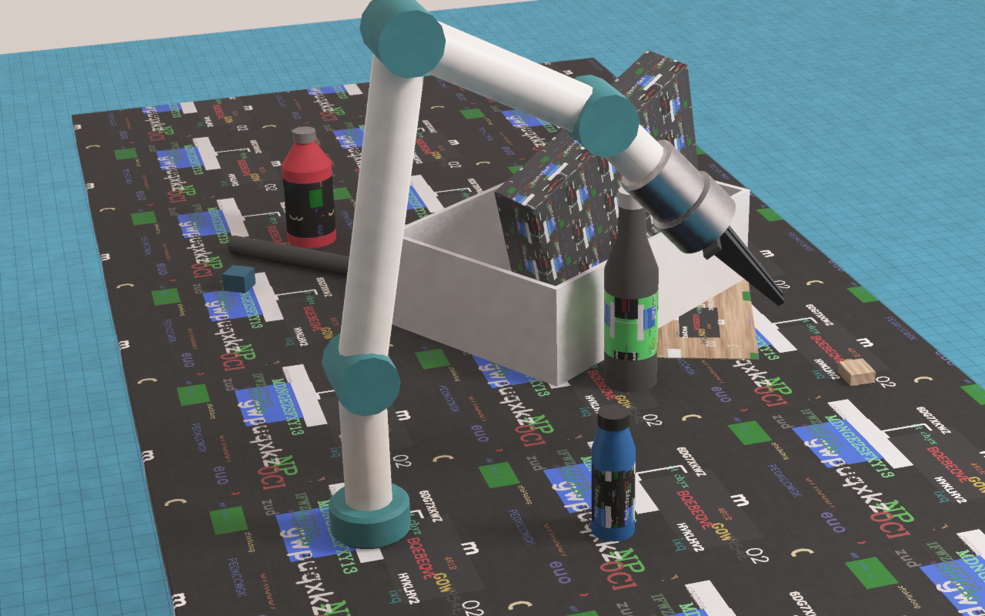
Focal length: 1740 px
Prompt: What depth does the camera see the surface at (x=300, y=154) at?
Response: 2.30m.

Prompt: Is it the surface at (x=201, y=343) or the surface at (x=509, y=520) that's closer to the camera?
Response: The surface at (x=509, y=520).

Prompt: What's the distance to the block at (x=856, y=372) from the camera position?
Response: 1.94m.

Prompt: Is the camera more than 0.7m away from the bottle at (x=612, y=476)? (yes/no)
Response: Yes.

